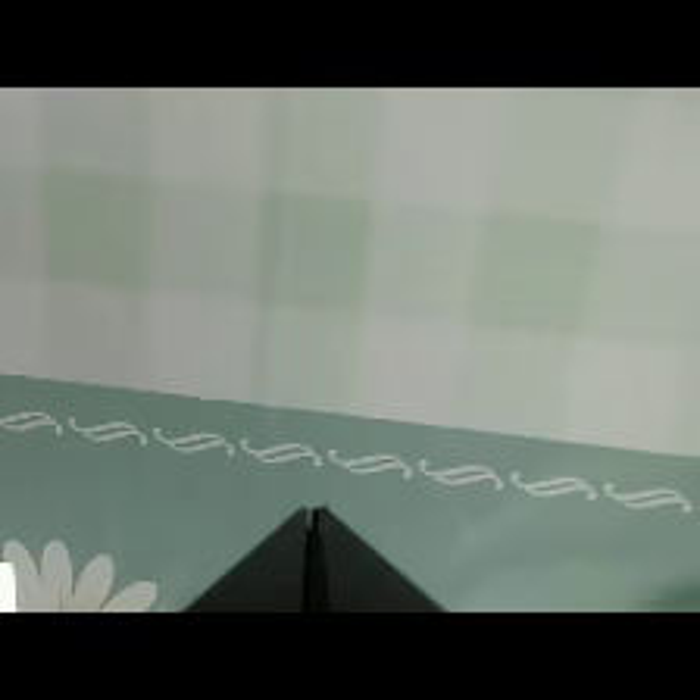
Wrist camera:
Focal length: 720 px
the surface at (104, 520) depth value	31.4 centimeters
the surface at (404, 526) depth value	30.3 centimeters
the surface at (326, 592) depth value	16.2 centimeters
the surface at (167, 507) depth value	30.9 centimeters
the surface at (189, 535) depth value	31.2 centimeters
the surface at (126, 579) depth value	32.1 centimeters
